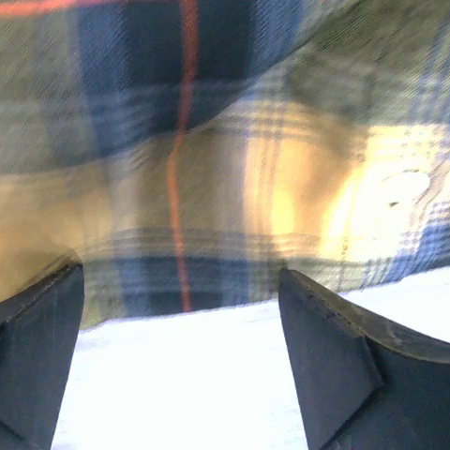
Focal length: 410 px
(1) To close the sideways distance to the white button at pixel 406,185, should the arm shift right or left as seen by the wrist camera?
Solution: Right.
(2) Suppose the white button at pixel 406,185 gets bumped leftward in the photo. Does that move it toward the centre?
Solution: Yes.
